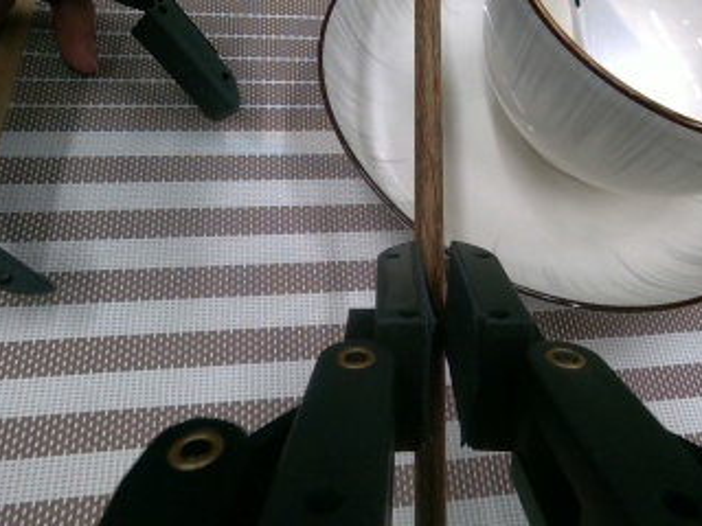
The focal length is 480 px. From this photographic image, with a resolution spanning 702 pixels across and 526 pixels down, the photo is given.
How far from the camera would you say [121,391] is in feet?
0.48

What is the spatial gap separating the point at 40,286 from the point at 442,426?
11.9cm

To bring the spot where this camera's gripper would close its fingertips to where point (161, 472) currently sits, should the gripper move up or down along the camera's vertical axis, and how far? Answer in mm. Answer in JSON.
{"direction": "down", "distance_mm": 17}

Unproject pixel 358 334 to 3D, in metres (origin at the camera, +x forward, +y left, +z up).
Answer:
(0.086, -0.002, -0.013)

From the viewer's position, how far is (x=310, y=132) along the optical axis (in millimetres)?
189

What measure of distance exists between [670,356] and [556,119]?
0.10 m

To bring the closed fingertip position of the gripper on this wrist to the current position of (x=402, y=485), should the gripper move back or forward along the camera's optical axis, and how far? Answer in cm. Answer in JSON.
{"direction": "forward", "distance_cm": 2.4}

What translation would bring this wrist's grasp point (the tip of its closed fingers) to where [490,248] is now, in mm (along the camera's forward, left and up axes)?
(51, -32, 11)

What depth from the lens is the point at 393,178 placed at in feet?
0.56

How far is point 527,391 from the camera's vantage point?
0.07 meters

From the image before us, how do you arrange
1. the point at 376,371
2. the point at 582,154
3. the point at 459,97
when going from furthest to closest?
the point at 459,97, the point at 582,154, the point at 376,371

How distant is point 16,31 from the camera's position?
0.20m

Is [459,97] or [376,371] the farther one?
[459,97]

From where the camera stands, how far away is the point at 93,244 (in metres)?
0.17

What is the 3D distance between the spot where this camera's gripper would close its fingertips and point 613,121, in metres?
0.07

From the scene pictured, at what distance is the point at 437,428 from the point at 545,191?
0.12 metres

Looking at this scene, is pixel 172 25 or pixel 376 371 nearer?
pixel 376 371

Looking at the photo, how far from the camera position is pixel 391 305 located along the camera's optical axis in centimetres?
7.8

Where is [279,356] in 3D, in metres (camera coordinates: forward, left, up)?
(0.154, 0.022, -0.030)

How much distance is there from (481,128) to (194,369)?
0.445 ft

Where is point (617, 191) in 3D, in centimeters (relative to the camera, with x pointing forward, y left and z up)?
(14.4, -8.4, 2.3)

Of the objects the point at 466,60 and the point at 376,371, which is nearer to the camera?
the point at 376,371

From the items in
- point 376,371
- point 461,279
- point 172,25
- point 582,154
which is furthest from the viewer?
point 172,25

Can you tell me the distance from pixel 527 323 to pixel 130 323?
128mm

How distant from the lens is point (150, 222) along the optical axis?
17.0cm

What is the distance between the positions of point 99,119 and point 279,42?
0.08 meters

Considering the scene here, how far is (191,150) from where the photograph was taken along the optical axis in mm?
183
